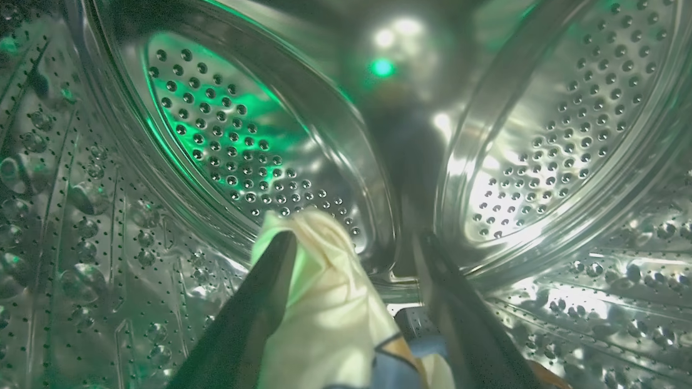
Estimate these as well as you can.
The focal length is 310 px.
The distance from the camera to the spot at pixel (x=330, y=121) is 26.7 cm.
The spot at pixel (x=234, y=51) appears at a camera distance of 25.6 cm.
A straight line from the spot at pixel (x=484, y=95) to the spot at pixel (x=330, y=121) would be 13.2 cm long.
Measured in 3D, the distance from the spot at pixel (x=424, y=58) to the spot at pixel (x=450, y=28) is 2.7 cm.
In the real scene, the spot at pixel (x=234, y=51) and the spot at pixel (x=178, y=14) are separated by 4.8 cm, point to point.
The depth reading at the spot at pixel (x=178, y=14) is 24.3 cm.
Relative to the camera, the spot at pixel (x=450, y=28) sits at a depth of 22.0 cm.
